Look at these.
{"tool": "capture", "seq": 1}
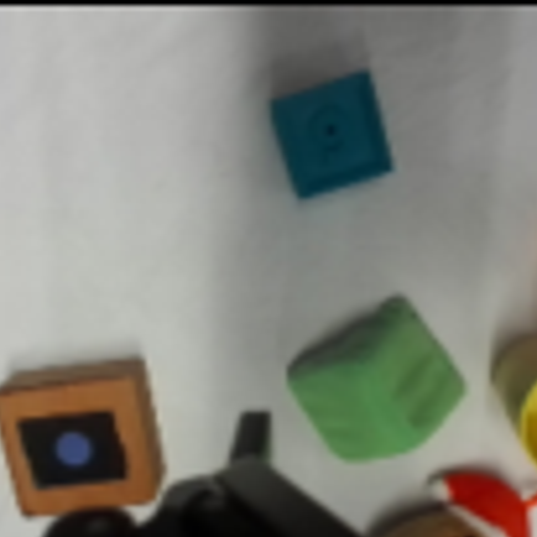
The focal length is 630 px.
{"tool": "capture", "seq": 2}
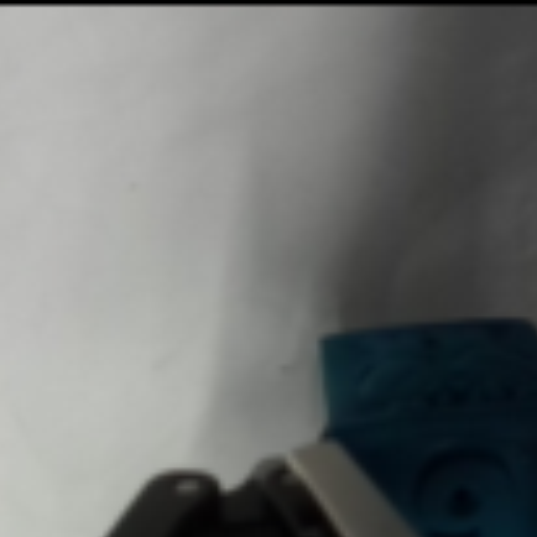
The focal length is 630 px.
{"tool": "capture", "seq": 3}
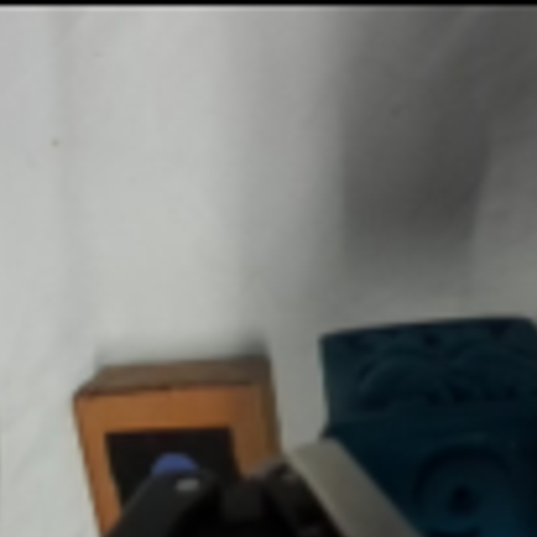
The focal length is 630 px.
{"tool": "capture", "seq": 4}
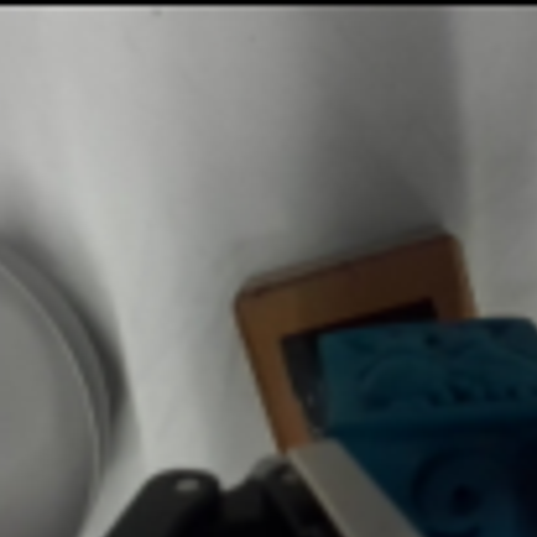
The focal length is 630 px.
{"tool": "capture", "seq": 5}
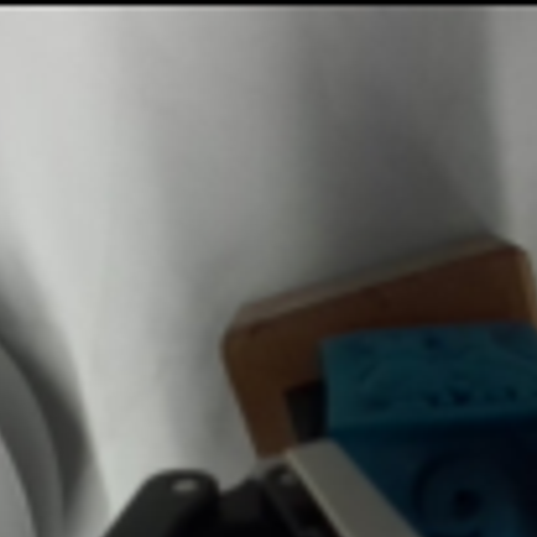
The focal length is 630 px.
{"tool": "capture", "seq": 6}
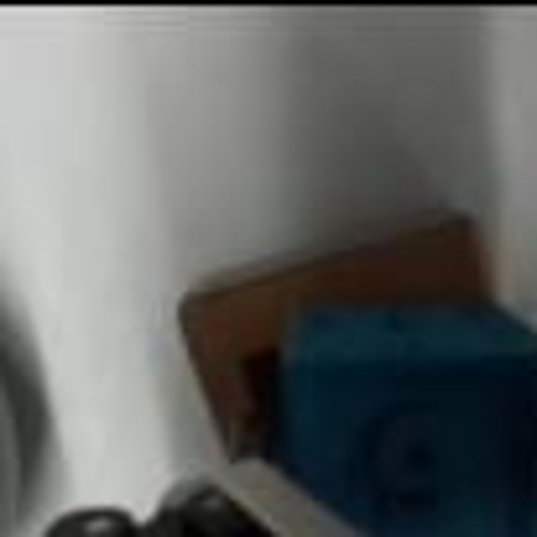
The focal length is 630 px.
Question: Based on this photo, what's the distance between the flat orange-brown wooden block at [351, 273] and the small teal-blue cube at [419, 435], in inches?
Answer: 2.2

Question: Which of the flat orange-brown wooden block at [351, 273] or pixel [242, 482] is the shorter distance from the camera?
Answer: pixel [242, 482]

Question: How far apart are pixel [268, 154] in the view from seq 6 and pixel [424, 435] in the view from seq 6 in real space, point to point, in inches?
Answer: 4.4

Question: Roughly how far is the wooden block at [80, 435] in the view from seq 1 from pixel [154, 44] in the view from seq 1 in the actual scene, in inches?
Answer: 9.6

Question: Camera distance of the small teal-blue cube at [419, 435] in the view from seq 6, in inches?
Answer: 5.0

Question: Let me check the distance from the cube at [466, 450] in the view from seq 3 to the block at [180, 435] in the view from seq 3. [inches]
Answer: 7.6

